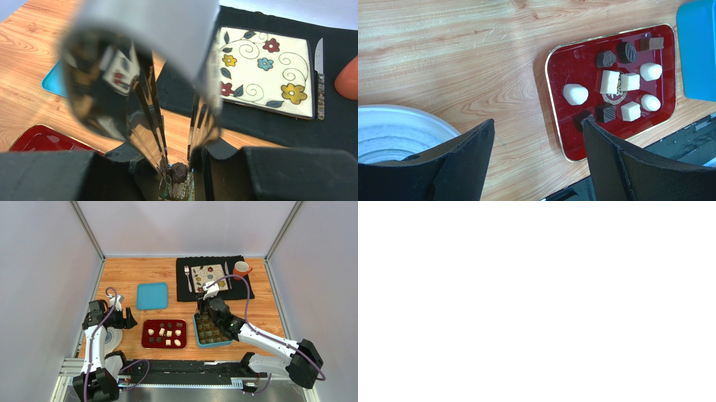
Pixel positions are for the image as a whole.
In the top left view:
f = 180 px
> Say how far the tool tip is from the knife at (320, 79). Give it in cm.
Roughly 39.1 cm
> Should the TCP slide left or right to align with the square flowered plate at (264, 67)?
Right
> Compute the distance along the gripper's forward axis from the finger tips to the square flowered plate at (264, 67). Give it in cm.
Roughly 22.9 cm
